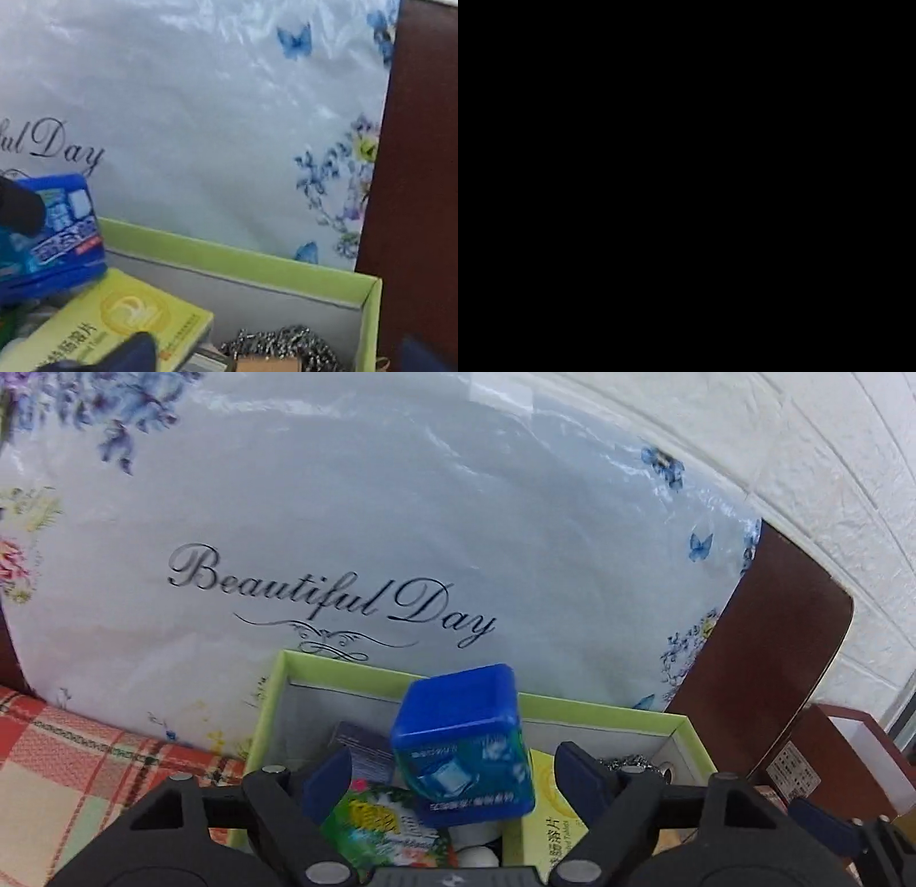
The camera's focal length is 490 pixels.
the yellow carton at (119,321) camera depth (cm):
22
point (322,71) camera depth (cm):
24
point (40,130) camera depth (cm):
29
point (361,236) camera depth (cm):
25
point (15,313) camera depth (cm):
23
point (332,119) camera depth (cm):
24
